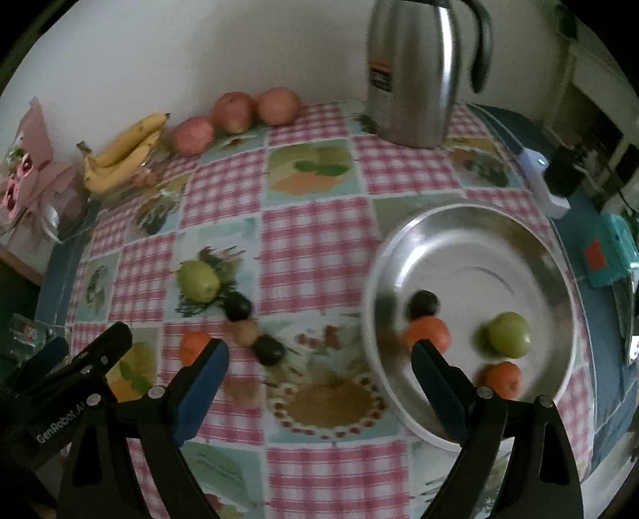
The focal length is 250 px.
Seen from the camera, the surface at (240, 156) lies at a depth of 320 millimeters.
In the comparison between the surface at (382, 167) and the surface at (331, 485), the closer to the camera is the surface at (331, 485).
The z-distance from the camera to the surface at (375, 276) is 190 millimeters.
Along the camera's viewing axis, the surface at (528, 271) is 191 millimeters out.
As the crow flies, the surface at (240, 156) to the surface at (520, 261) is 390 millimeters.
